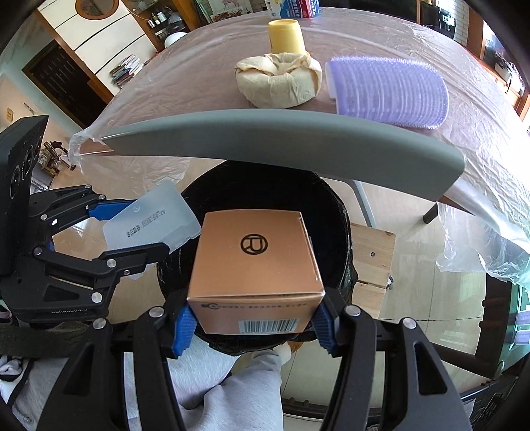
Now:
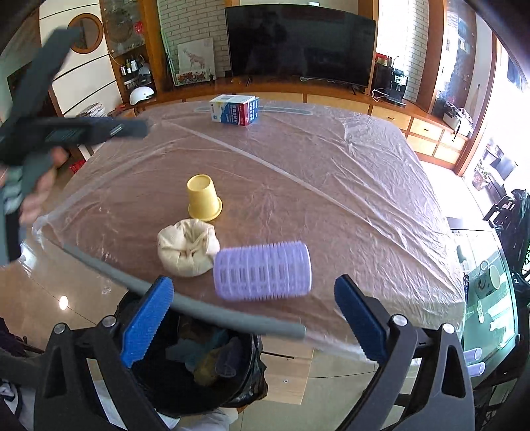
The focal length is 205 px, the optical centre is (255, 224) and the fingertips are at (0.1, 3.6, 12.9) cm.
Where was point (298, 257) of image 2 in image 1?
[435, 79]
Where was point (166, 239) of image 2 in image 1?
[247, 64]
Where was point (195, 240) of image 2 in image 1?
[290, 63]
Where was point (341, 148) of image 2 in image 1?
[415, 39]
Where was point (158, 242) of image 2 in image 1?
[239, 69]
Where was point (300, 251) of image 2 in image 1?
[435, 74]
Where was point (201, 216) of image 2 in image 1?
[289, 51]
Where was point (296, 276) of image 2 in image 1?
[435, 98]
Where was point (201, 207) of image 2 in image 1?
[288, 41]
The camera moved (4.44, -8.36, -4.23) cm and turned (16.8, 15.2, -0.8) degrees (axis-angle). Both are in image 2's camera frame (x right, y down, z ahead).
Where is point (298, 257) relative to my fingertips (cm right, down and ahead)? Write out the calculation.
Same point in image 1: (435, 79)
Lens distortion: too large to triangulate
Depth by eye ≈ 14.3 cm
Right of the camera = (x - centre x) · depth / focal length = (298 - 255) · 14.3 / 205 = 3.0 cm
Down from the camera = (y - centre y) · depth / focal length = (257 - 224) · 14.3 / 205 = 2.3 cm
Offset = (right, down, depth) - fingertips = (3.0, 2.3, 14.3) - (0.1, 3.6, 12.9) = (2.9, -1.3, 1.4) cm
Would the fingertips close on that exact spot? no
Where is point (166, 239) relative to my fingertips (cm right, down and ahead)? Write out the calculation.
Same point in image 1: (247, 64)
Lens distortion: too large to triangulate
Depth by eye ≈ 16.6 cm
Right of the camera ≈ -7.8 cm
Down from the camera ≈ 1.3 cm
Offset = (right, down, depth) - fingertips = (-7.8, 1.3, 16.6) - (0.1, 3.6, 12.9) = (-7.9, -2.3, 3.7) cm
Would the fingertips close on that exact spot? no
